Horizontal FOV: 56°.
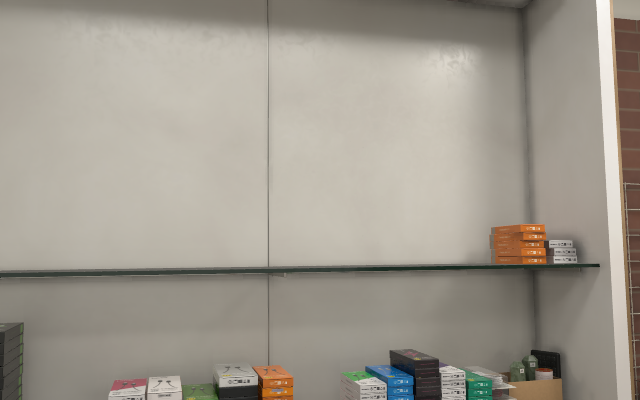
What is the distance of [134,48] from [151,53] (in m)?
0.041

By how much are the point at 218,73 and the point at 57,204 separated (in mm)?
491

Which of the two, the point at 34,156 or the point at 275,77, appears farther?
the point at 275,77

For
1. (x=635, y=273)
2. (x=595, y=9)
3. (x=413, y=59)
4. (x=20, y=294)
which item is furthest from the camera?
(x=635, y=273)

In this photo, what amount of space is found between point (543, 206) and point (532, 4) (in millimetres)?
568

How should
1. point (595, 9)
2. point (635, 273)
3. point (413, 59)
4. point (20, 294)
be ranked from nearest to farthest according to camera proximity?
point (20, 294) < point (595, 9) < point (413, 59) < point (635, 273)

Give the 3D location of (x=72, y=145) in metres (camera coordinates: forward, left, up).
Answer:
(1.408, 0.574, 0.126)

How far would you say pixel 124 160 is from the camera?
1434mm

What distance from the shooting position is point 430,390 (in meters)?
1.317

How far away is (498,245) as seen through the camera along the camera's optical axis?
1548 millimetres

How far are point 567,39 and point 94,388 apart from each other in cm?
142.6

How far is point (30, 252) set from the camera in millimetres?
1364

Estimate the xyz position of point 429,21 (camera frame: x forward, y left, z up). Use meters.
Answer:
(1.671, -0.301, 0.491)

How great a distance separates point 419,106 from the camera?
1.640 metres

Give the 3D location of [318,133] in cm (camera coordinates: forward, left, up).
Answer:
(156.1, 0.4, 17.1)

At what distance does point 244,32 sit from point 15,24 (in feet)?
1.737

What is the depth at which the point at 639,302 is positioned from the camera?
176.0 centimetres

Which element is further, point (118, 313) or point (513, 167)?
point (513, 167)

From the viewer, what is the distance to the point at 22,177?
1.374 metres

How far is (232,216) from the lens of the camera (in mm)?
1486

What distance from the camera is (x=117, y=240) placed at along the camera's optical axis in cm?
141.3

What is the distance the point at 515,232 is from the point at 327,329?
0.519 m

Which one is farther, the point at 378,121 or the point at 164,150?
the point at 378,121
